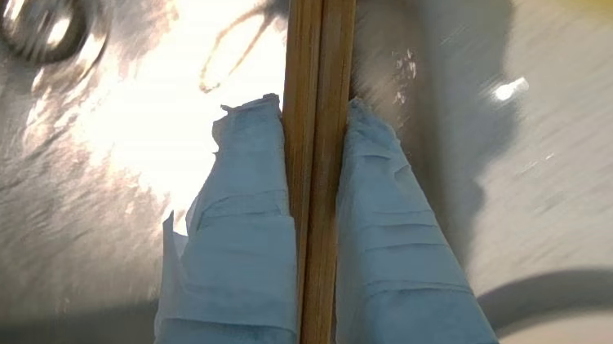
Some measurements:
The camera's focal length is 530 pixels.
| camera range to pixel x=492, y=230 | 26 cm |
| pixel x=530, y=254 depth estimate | 26 cm |
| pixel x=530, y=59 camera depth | 24 cm |
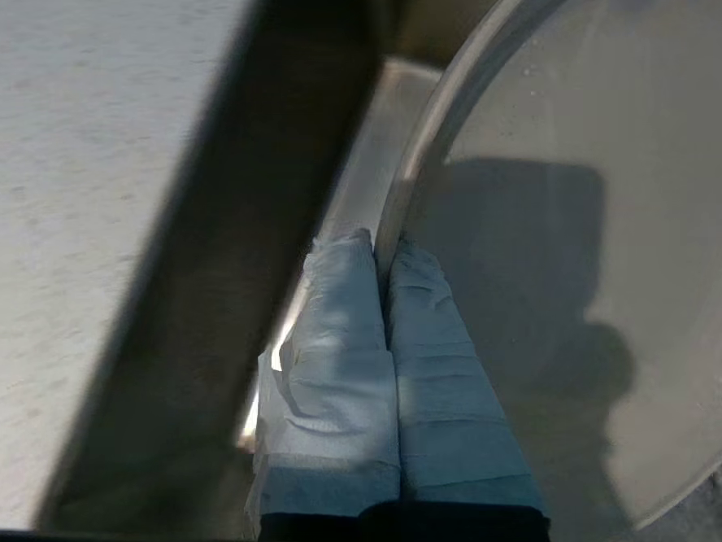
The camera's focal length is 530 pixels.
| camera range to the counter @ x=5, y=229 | 25 cm |
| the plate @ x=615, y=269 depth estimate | 16 cm |
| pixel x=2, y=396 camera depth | 24 cm |
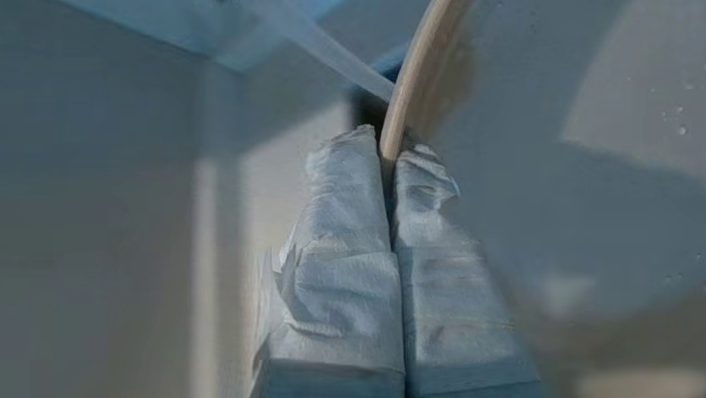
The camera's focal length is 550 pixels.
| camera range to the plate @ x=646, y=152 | 15 cm |
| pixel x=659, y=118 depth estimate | 15 cm |
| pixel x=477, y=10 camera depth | 12 cm |
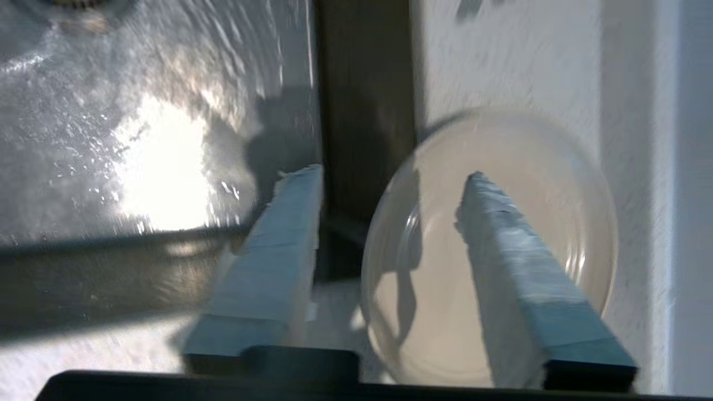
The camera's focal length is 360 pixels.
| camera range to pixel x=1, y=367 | 17 cm |
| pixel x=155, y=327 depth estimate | 20 cm |
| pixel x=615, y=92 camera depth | 28 cm |
